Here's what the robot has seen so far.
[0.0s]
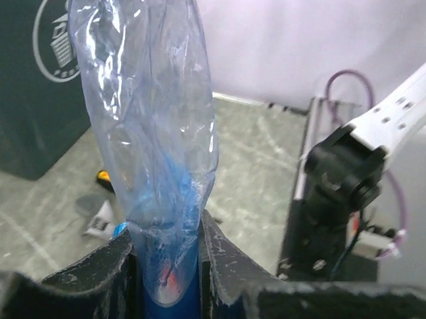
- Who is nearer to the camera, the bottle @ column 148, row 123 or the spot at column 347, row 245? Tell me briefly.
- The bottle @ column 148, row 123, I think.
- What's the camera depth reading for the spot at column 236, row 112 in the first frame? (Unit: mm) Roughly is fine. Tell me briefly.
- Approximately 680 mm.
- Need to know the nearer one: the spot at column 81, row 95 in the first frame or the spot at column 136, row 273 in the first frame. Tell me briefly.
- It's the spot at column 136, row 273 in the first frame.
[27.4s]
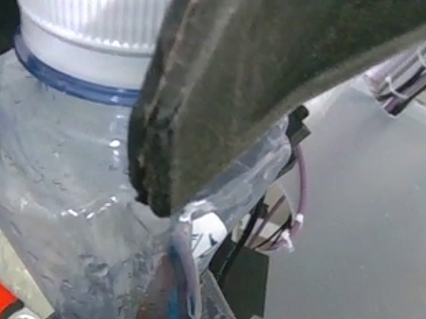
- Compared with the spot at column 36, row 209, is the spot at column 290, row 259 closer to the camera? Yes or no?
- No
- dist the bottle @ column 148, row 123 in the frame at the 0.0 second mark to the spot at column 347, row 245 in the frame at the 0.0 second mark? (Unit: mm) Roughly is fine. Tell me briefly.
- Somewhere around 426 mm.
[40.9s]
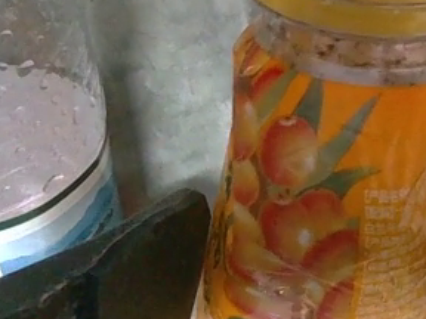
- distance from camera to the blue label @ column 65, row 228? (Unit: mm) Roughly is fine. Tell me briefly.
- Around 155 mm.
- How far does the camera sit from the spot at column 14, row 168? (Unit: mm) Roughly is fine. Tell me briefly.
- Somewhere near 143 mm.
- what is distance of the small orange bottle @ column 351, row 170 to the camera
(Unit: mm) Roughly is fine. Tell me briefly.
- 102 mm.
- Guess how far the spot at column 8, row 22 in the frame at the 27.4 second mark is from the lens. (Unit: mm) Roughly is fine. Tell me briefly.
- That's 89 mm.
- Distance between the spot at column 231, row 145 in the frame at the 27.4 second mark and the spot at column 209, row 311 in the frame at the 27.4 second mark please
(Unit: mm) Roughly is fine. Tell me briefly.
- Around 48 mm.
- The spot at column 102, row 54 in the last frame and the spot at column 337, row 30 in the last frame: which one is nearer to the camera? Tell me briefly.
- The spot at column 337, row 30 in the last frame is closest.
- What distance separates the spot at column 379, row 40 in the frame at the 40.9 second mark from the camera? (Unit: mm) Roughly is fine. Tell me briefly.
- Roughly 96 mm from the viewpoint.
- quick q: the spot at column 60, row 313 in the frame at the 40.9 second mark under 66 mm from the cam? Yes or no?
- No
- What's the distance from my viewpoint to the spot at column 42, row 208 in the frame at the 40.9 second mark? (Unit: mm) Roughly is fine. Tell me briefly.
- Close to 147 mm.
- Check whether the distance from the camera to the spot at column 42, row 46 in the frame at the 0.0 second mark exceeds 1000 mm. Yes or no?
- No
